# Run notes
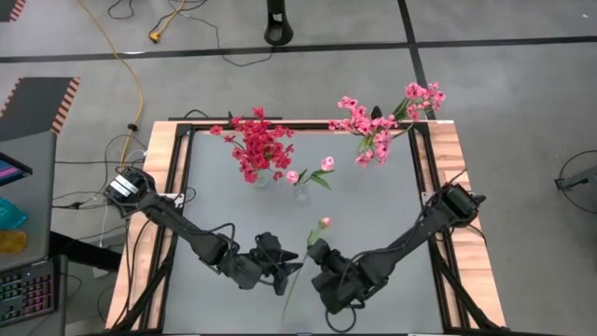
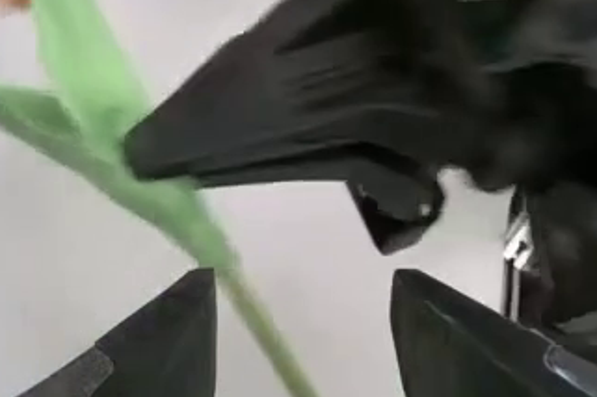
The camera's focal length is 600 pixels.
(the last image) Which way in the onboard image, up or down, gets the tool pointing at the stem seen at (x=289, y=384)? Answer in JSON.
{"answer": "down"}
